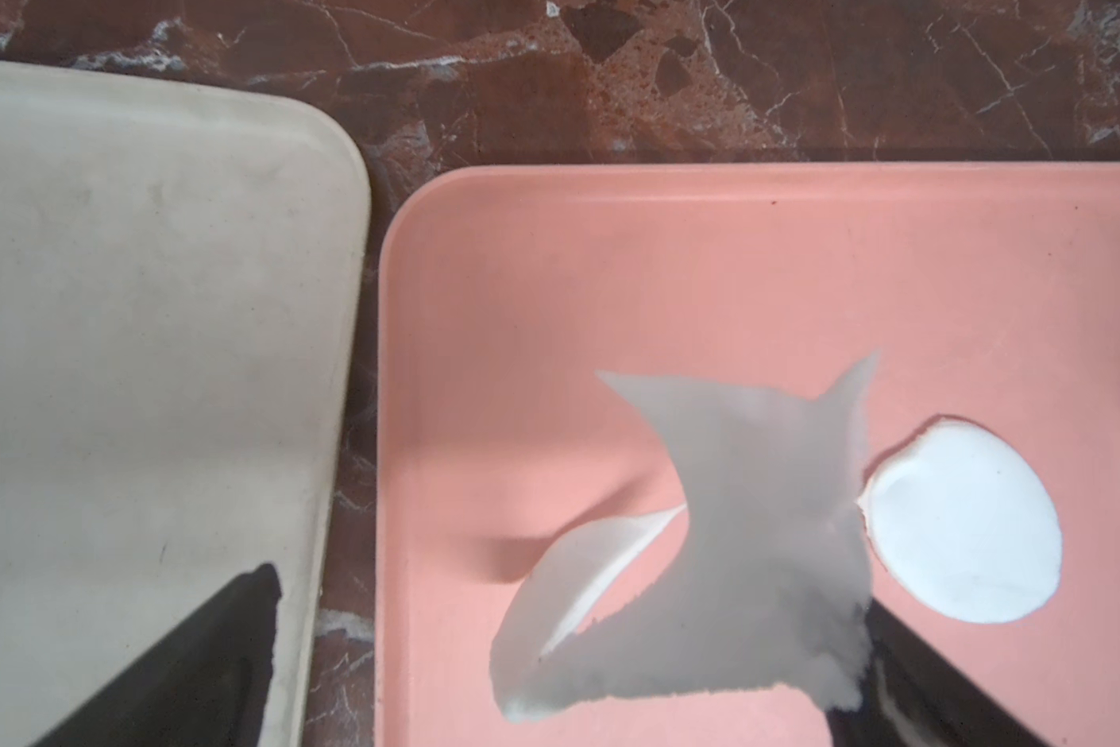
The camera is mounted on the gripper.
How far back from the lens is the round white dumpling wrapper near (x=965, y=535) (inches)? 7.3in.
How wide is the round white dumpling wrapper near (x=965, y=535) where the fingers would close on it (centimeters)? 6.3cm.
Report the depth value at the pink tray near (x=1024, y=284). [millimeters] 205mm.
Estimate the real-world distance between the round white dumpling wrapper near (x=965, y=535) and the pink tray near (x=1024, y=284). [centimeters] 9.3cm.
